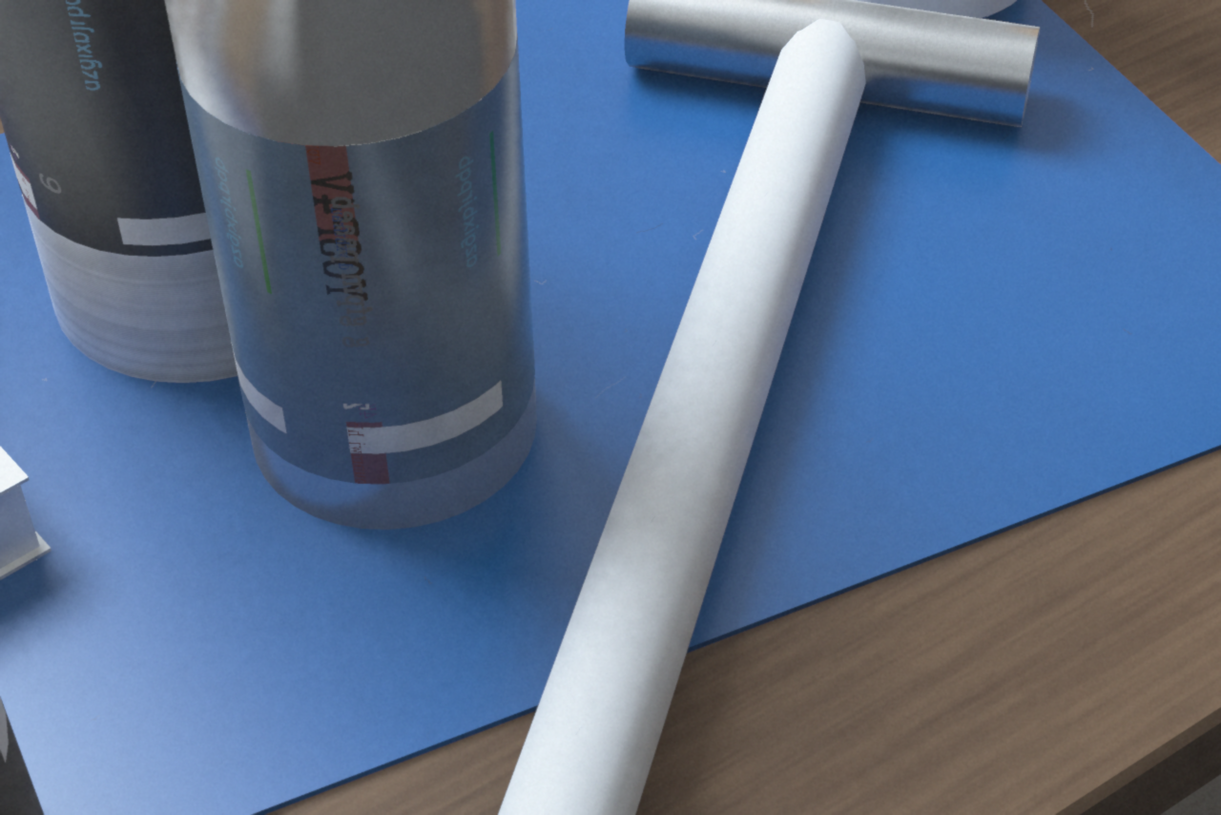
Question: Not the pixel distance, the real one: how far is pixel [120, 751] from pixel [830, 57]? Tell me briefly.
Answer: Roughly 25.7 cm in a straight line.

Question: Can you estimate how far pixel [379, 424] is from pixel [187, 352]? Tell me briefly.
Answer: ~7.4 cm

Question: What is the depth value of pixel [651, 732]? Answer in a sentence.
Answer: I'd say 39.2 cm.

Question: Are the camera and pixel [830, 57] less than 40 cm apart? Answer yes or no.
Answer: no

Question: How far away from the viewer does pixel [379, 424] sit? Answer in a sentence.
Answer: The depth is 42.9 cm.

